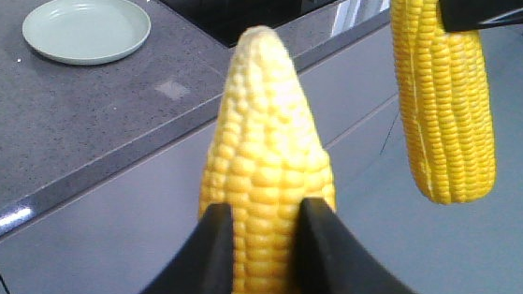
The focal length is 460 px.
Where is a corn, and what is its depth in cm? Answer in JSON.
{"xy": [268, 162], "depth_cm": 11.2}
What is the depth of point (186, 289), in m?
0.07
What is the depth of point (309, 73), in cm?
88.3
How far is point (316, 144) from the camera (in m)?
0.12
